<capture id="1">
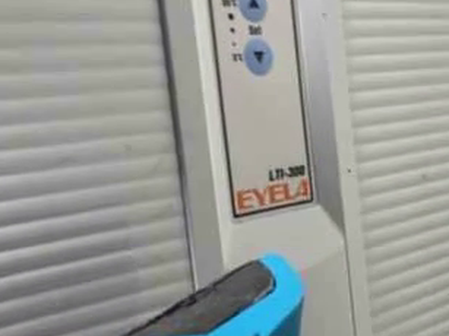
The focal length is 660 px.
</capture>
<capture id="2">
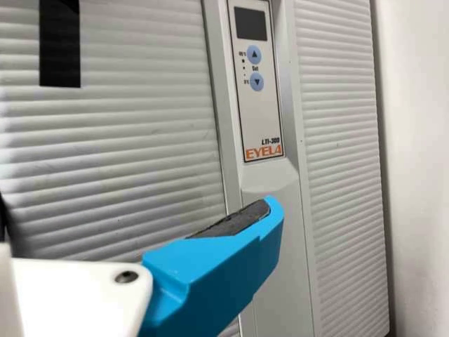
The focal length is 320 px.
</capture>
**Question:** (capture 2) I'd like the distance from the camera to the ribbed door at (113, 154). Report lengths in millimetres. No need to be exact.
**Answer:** Approx. 135 mm.

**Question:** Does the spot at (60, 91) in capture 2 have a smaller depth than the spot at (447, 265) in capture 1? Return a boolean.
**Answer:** True

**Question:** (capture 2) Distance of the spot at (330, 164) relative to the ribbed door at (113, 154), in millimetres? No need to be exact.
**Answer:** Approx. 134 mm.

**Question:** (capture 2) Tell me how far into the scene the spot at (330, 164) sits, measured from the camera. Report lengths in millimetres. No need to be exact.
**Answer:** Approx. 204 mm.

